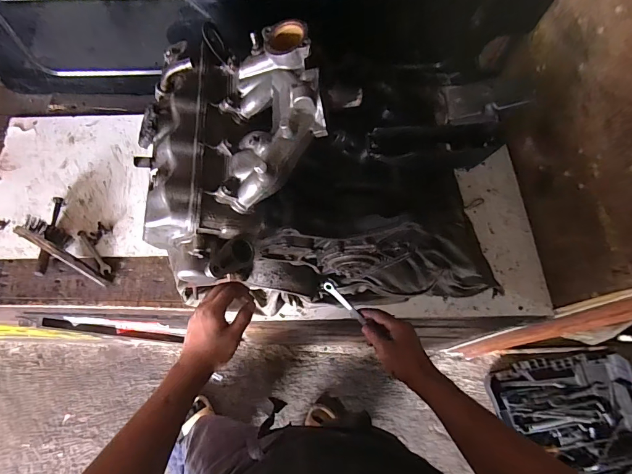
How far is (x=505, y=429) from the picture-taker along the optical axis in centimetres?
44.3

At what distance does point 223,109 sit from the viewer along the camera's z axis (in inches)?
20.88

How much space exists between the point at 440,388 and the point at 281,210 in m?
0.310

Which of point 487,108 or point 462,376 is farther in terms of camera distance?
point 462,376

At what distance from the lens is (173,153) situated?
1.592ft

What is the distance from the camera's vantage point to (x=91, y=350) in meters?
1.257

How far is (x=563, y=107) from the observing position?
0.733m

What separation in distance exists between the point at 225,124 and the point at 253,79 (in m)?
0.074

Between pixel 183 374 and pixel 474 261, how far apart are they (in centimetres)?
55.1

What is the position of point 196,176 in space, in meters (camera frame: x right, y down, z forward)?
(-0.160, -0.081, 0.481)

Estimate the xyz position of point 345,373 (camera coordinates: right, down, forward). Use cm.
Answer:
(9.6, 47.3, 132.4)

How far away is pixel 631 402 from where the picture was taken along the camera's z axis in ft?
4.218

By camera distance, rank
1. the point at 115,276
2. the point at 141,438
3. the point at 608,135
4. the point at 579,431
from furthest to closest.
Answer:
the point at 579,431 > the point at 115,276 > the point at 608,135 > the point at 141,438

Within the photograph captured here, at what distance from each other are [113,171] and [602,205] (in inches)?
36.67

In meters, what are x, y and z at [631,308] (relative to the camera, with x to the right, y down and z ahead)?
(0.534, 0.122, 0.709)

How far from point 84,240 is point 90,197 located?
0.347ft

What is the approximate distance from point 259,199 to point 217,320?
0.169 m

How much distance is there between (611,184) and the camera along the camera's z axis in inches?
25.16

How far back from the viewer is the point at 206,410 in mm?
1223

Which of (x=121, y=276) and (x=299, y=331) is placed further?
(x=299, y=331)

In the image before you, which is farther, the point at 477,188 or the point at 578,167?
the point at 477,188

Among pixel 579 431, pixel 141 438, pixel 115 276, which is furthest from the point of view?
pixel 579 431

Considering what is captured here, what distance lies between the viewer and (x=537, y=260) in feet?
2.617
